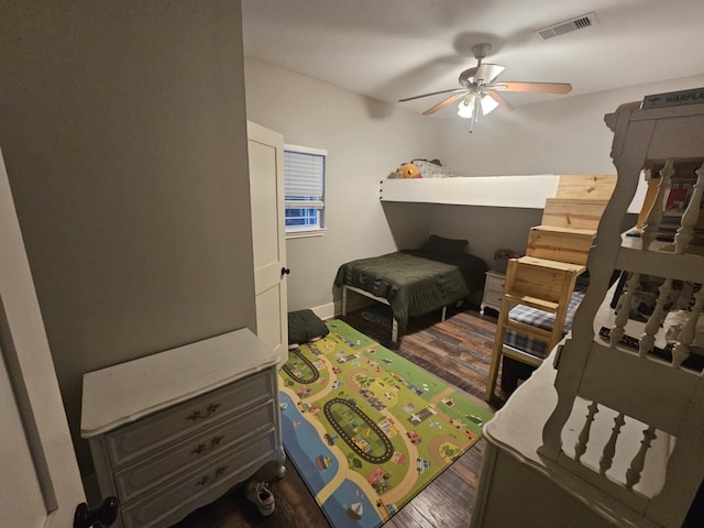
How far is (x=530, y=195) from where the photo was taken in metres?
2.57

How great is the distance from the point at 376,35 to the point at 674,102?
2.07 meters

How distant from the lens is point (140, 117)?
1186 mm

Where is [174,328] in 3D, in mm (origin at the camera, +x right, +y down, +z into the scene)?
(-906, 328, 1438)

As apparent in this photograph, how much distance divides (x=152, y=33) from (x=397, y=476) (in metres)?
2.44

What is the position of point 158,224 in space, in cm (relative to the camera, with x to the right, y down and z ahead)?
(-89, -18, 130)

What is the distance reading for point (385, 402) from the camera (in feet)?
7.05

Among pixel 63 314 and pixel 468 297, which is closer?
pixel 63 314

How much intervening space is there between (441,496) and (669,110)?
181cm

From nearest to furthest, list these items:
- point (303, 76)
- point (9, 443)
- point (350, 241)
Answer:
point (9, 443)
point (303, 76)
point (350, 241)

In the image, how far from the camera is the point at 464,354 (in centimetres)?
283

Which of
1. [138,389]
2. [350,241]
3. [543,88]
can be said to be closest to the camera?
[138,389]

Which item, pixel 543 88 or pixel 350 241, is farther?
pixel 350 241

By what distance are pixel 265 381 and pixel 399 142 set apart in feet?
11.7

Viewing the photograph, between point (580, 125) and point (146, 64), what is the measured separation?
400cm

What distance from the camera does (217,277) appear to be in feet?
5.00

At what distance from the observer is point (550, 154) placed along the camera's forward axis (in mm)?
3396

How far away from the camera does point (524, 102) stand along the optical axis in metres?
3.42

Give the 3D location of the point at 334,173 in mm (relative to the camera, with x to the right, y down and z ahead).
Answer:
(-203, -1078, 3348)

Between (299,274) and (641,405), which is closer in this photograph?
(641,405)

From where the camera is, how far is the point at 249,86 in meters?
2.53

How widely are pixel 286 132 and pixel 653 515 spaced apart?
3.24 metres

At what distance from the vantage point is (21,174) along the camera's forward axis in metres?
1.00
